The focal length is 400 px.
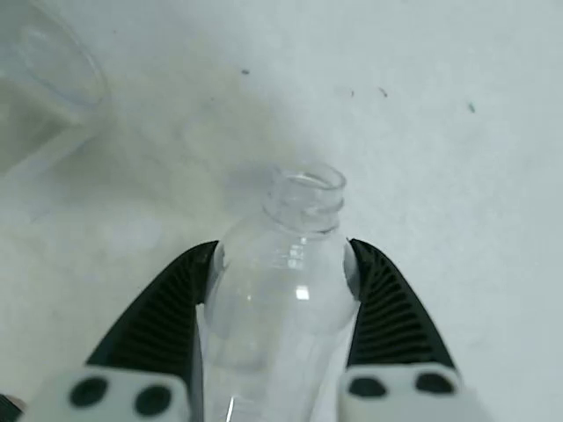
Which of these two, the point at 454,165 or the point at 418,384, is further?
the point at 454,165

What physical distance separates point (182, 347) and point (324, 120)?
3.07 inches

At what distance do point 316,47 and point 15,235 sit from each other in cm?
12.1

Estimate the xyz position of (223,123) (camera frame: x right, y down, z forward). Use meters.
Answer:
(-0.017, -0.026, 0.126)

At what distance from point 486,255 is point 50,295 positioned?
0.541 feet

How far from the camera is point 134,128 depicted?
0.13 metres

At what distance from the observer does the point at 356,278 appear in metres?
0.12

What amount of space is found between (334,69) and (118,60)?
0.209 ft

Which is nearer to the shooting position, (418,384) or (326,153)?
(418,384)

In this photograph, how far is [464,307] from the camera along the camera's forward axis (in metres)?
0.16

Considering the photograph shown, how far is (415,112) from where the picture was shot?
12.6 cm

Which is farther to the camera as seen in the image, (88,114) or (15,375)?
(15,375)

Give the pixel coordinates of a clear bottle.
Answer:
(282, 291)

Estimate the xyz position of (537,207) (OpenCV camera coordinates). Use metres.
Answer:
(0.091, 0.001, 0.140)

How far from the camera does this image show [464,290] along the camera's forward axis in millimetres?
155

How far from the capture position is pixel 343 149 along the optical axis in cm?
13.1

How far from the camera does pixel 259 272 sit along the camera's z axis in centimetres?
12.8

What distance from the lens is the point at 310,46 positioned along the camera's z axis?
117mm
